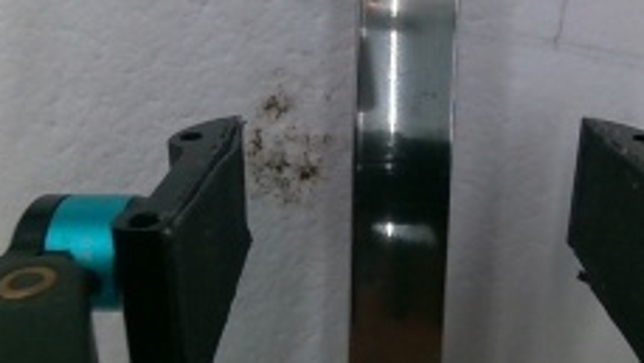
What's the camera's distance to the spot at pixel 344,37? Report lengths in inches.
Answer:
4.4 inches
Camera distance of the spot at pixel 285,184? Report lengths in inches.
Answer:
4.7 inches
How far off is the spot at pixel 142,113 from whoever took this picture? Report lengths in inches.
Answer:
4.7 inches
